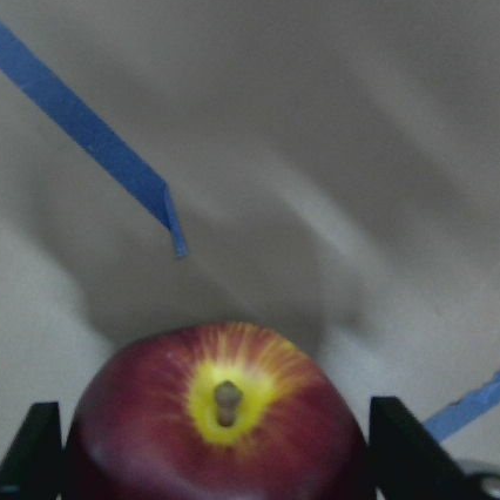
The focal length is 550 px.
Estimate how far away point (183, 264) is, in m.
0.163
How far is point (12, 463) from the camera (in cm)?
11.6
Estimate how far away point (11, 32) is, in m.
0.145
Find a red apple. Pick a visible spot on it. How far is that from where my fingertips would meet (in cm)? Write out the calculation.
Where the fingertips would meet: pixel (212, 414), depth ≈ 16.0 cm
Red apple: pixel (208, 411), depth ≈ 13.5 cm
Forward = object depth - fingertip depth = 13.5 - 16.0 = -2.5 cm
Right of the fingertips ≈ -0.3 cm
Down from the fingertips ≈ -1.0 cm
Straight-line distance = sqrt(forward^2 + right^2 + down^2) = sqrt((-2.5)^2 + (-0.3)^2 + (-1.0)^2) = 2.7 cm
